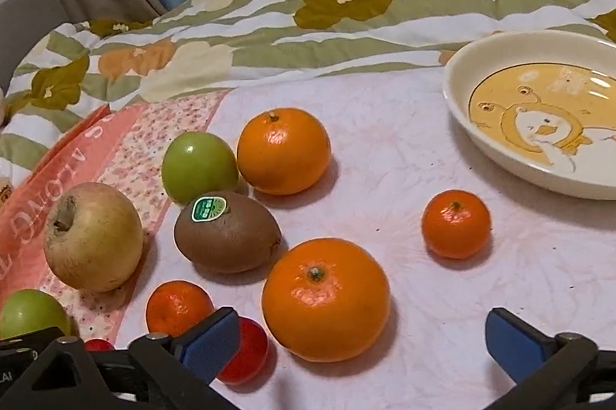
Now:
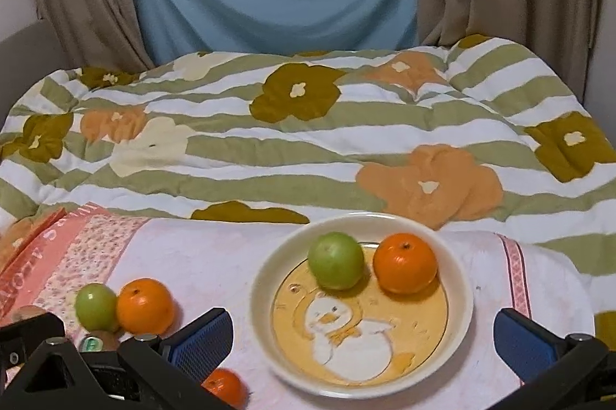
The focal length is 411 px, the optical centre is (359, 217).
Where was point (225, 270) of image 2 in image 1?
[377, 105]
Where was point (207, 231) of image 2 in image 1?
[330, 78]
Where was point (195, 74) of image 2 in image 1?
[219, 4]
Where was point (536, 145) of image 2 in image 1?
[604, 31]
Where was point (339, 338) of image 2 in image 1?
[570, 147]
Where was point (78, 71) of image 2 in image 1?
[85, 24]
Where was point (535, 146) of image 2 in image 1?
[604, 31]
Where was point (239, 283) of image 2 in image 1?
[405, 114]
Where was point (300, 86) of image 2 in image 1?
out of view
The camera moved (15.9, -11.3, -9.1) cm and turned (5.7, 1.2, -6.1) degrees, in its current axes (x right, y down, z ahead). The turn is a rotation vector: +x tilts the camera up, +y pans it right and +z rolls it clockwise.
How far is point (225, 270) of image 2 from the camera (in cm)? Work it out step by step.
Same point in image 1: (377, 105)
Lens distortion: too large to triangulate
Depth by eye: about 42.1 cm
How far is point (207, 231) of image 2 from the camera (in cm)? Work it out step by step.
Same point in image 1: (330, 78)
Lens distortion: too large to triangulate
Depth by eye: about 46.9 cm
